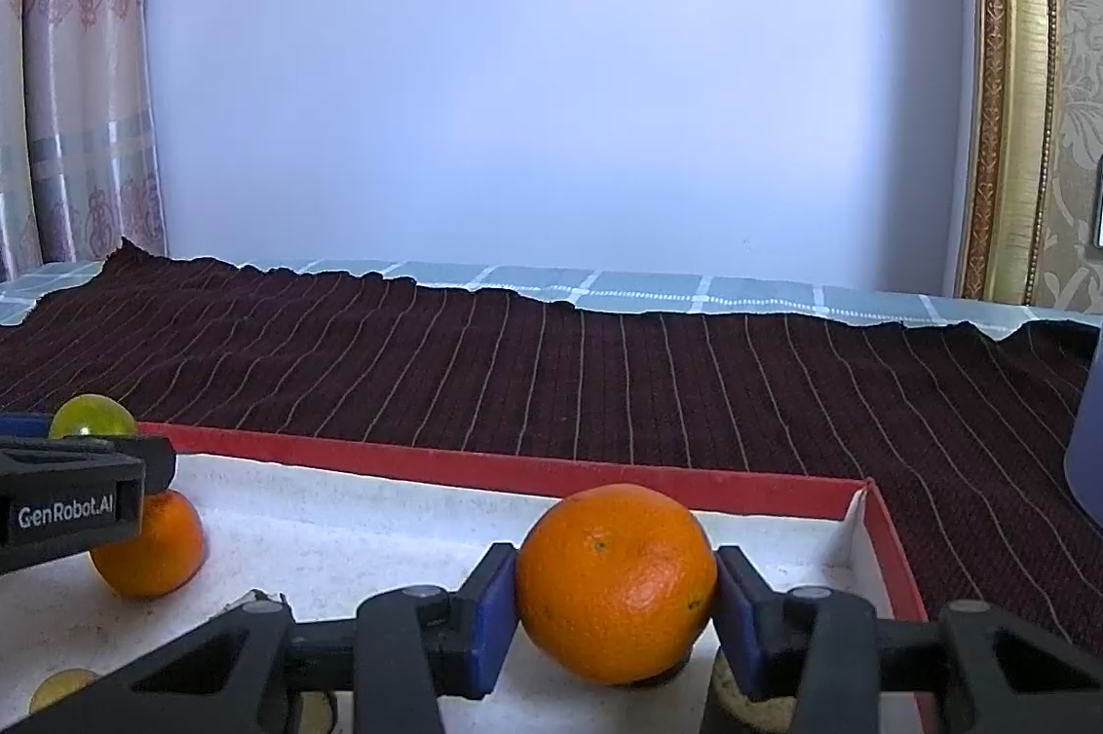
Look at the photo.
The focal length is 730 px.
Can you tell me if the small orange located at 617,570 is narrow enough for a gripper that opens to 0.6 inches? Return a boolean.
false
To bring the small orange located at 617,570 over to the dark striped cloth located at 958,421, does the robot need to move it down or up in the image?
up
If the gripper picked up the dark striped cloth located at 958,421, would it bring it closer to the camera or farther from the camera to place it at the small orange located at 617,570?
closer
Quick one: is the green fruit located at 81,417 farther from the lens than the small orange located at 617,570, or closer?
farther
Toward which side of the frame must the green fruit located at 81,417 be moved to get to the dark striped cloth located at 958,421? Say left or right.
right
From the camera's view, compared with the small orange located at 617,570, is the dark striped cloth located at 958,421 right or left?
right
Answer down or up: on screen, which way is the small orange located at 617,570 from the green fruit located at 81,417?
down
